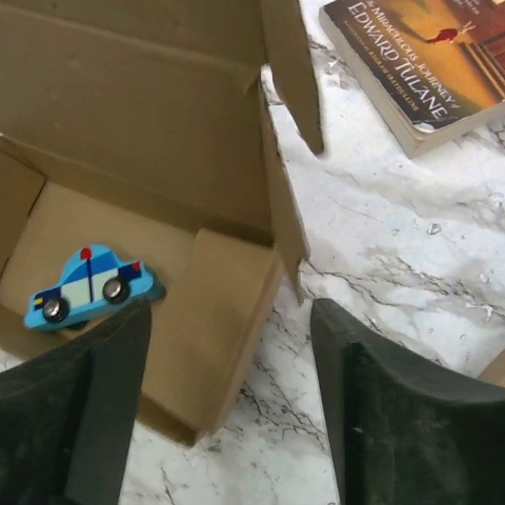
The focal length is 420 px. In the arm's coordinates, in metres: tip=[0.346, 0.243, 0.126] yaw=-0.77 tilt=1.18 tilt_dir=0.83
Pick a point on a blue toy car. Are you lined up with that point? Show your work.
Blue toy car: pixel (98, 283)
Going straight down, the gripper lands at: (240, 321)
Gap right in the image ≈ -0.084 m
Gap up in the image ≈ 0.028 m
Image right, in the arm's axes = (cos(yaw), sin(yaw)) = (cos(-0.77), sin(-0.77)) = (0.718, -0.696)
Image up, in the arm's axes = (-sin(yaw), cos(yaw)) = (0.696, 0.718)
Move = gap right · image right + gap up · image up = -0.084 · (0.718, -0.696) + 0.028 · (0.696, 0.718) = (-0.041, 0.079) m
Goal = tip + move = (0.346, 0.243) + (-0.041, 0.079) = (0.305, 0.322) m
Length of the move = √((-0.041)² + 0.079²) = 0.089 m
Lined up (within 0.02 m)? 0.089 ≥ 0.02, so no
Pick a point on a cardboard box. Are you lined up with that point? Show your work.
Cardboard box: pixel (136, 147)
Going straight down, the gripper lands at: (240, 321)
Gap right in the image ≈ -0.043 m
Gap up in the image ≈ 0.073 m
Image right, in the arm's axes = (cos(yaw), sin(yaw)) = (cos(-0.77), sin(-0.77)) = (0.718, -0.696)
Image up, in the arm's axes = (-sin(yaw), cos(yaw)) = (0.696, 0.718)
Move = gap right · image right + gap up · image up = -0.043 · (0.718, -0.696) + 0.073 · (0.696, 0.718) = (0.020, 0.082) m
Goal = tip + move = (0.346, 0.243) + (0.020, 0.082) = (0.366, 0.325) m
Length of the move = √(0.020² + 0.082²) = 0.084 m
Lined up (within 0.02 m)? 0.084 ≥ 0.02, so no
